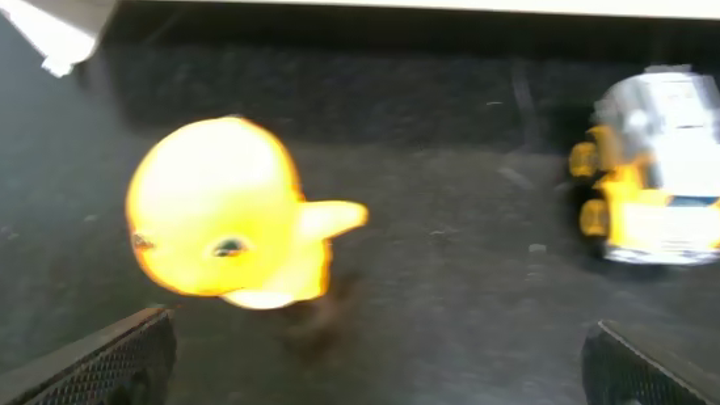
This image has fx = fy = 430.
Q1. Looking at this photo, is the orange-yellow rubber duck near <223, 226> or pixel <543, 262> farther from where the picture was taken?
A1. Pixel <543, 262>

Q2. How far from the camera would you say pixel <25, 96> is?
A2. 14.4 inches

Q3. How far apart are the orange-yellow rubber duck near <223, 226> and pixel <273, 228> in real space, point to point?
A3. 0.7 inches

